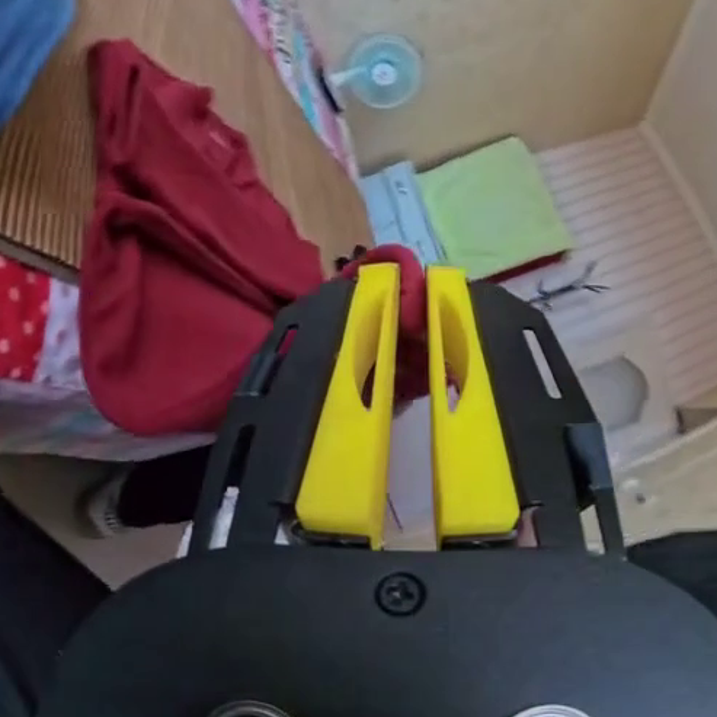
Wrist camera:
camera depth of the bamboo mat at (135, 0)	1.4 feet.
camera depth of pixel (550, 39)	6.2 feet.
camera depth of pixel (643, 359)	8.9 feet.
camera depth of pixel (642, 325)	8.9 feet.
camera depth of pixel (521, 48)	6.4 feet.
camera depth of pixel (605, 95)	7.9 feet.
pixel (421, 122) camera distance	8.5 feet.
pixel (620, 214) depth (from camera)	9.2 feet.
